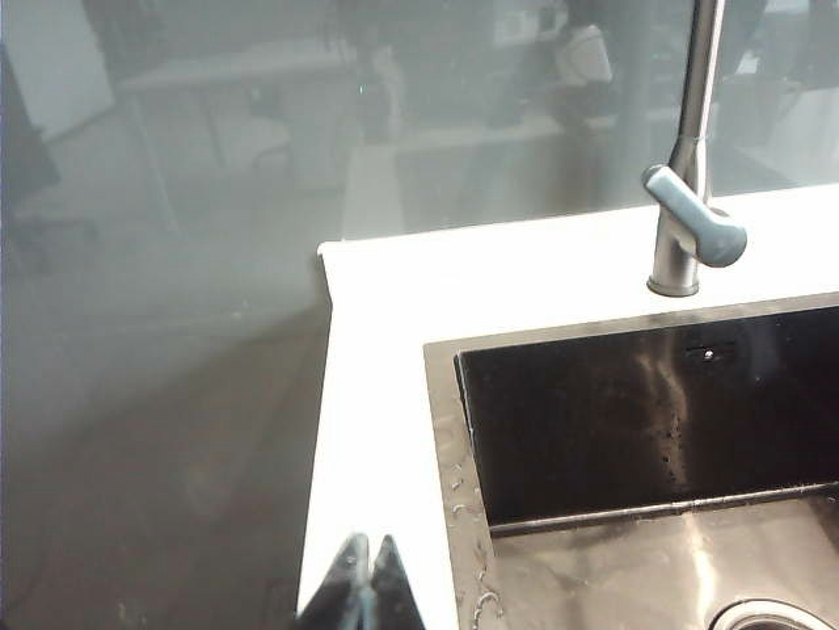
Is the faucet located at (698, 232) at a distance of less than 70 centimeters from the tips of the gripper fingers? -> Yes
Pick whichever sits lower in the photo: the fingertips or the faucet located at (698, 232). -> The fingertips
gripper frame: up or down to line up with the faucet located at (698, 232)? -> Down
